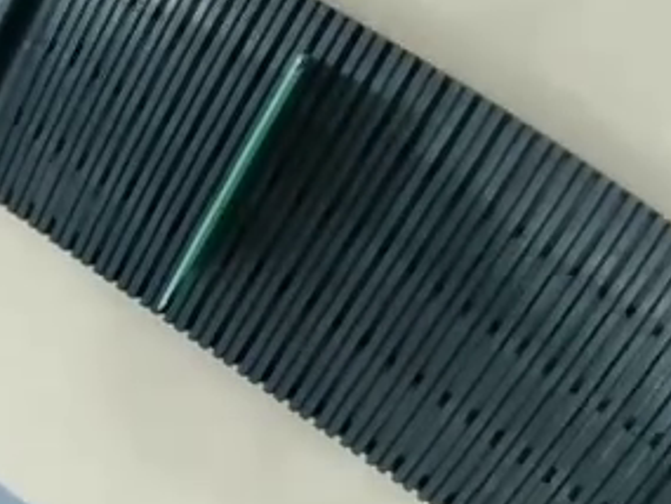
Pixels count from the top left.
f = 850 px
Operator: Point column 173, row 288 is how far from the camera?
1: 0.419m
2: 0.731m
Robot: 1
Operator: How long would a straight line from point column 622, row 267 to point column 135, row 406 be?
1: 0.106m
2: 0.262m
3: 0.167m
Robot: 2
Operator: How far apart, point to point, are point column 314, row 161 and point column 173, row 288?
1: 0.191m
2: 0.095m
3: 0.387m
Robot: 2
Operator: How distant is point column 547, row 479 from point column 519, row 248?
1: 0.039m
2: 0.066m
3: 0.112m
4: 0.023m
Robot: 3
